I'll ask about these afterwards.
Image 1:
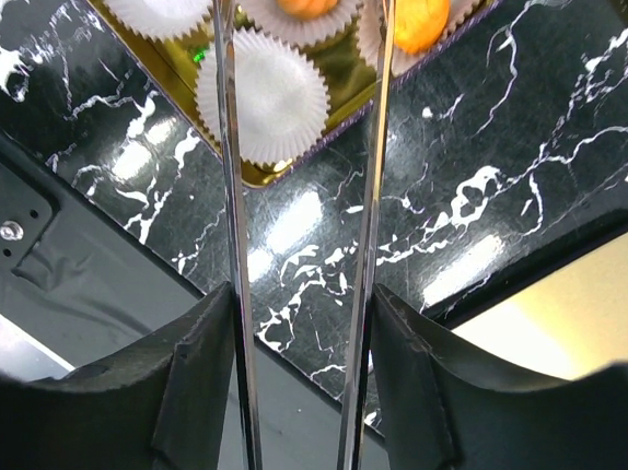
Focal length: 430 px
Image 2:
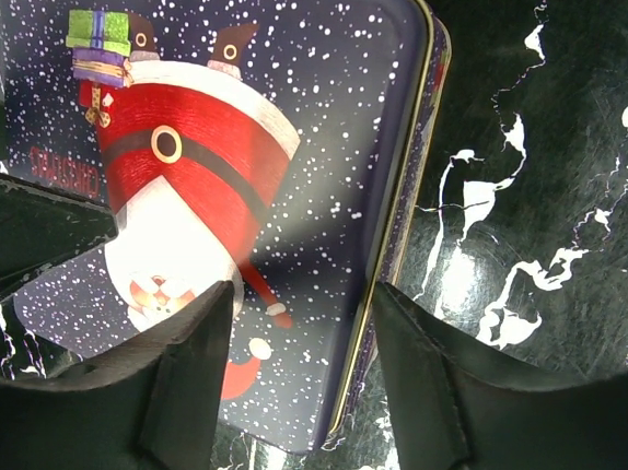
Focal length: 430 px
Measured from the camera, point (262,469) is 29 cm away.
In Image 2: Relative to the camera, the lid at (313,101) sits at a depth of 12 cm.
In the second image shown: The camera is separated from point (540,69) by 16 cm.
